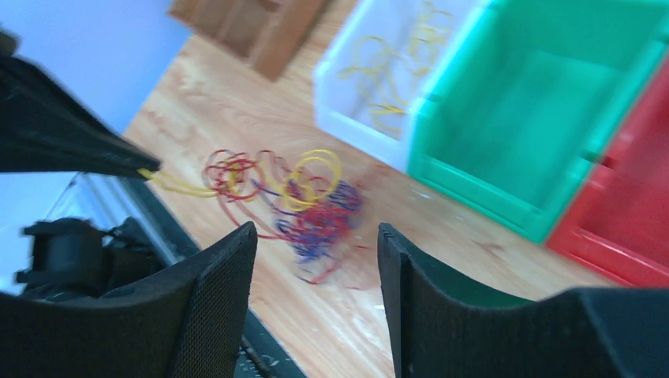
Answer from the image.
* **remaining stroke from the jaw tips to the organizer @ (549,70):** 0.20 m
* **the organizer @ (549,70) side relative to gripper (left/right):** right
